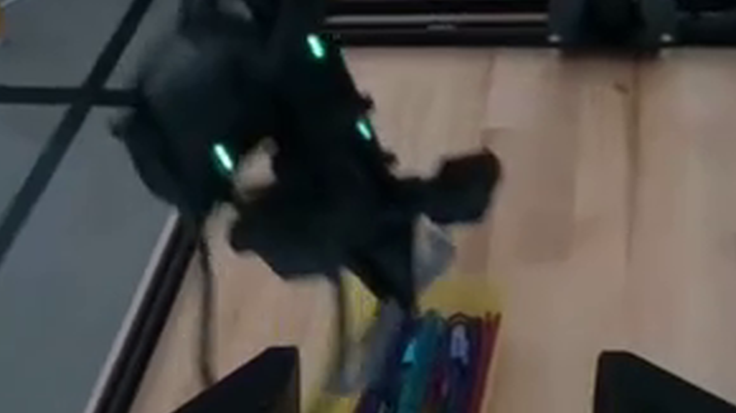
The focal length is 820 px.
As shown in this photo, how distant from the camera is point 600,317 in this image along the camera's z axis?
25.70 inches

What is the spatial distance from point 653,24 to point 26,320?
1592mm

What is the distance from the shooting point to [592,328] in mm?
647

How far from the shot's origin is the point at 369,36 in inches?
36.17

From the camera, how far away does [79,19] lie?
2645mm

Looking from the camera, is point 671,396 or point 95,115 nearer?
point 671,396

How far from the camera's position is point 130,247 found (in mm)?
1994

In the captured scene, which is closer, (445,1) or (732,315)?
(732,315)

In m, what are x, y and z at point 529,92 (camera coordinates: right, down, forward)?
(0.162, -0.114, 0.830)

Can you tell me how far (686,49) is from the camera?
830mm

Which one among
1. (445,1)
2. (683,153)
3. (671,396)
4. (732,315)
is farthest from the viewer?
(445,1)

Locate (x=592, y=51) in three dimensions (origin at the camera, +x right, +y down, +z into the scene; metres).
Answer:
(0.232, -0.159, 0.853)

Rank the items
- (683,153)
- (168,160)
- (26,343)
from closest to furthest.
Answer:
1. (168,160)
2. (683,153)
3. (26,343)

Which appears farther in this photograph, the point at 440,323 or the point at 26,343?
the point at 26,343

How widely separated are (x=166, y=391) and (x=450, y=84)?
418 millimetres

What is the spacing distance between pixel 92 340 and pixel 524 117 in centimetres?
133.8

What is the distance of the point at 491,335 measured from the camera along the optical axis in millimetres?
625

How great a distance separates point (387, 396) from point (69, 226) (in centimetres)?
165.1

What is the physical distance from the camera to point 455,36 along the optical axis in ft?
2.934

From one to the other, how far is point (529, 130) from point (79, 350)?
1354 millimetres

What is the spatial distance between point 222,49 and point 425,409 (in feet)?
1.024

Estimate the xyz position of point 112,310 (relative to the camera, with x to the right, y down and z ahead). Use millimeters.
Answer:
(-581, 239, 1877)

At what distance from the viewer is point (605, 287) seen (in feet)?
2.196
